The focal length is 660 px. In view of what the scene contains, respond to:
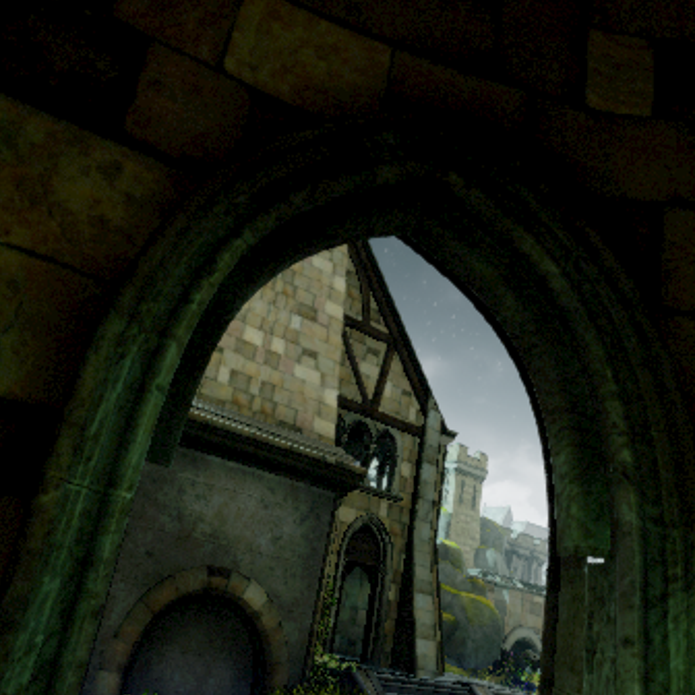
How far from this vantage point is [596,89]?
253 cm

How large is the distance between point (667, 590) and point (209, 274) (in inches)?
60.9

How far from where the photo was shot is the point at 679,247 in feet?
7.49

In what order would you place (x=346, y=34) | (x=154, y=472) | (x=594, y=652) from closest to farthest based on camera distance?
(x=594, y=652) → (x=346, y=34) → (x=154, y=472)

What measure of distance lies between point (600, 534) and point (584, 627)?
0.32 meters

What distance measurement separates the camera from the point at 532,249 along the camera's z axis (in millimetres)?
2219

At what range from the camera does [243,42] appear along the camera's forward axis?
6.98 feet

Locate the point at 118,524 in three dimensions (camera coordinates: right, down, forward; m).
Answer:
(-0.55, 0.42, 1.58)

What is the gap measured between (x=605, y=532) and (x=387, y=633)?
1725 centimetres

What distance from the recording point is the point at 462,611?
3458cm

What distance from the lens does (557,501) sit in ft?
7.22

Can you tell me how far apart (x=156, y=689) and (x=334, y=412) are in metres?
6.47

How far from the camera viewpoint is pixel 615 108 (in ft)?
8.21

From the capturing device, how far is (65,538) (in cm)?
151

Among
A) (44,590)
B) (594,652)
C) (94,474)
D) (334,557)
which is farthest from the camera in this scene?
(334,557)

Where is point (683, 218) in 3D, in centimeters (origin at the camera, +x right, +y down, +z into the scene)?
(116, -45, 233)

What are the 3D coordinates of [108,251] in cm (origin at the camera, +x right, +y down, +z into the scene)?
(-64, -26, 175)

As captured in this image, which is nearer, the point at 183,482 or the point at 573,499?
the point at 573,499

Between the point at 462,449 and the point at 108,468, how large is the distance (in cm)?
6117

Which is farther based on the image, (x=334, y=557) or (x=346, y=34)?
(x=334, y=557)

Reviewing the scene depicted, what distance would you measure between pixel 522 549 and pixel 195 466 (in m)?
60.7

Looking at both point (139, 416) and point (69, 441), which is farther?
point (139, 416)

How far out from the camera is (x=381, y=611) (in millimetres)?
17827
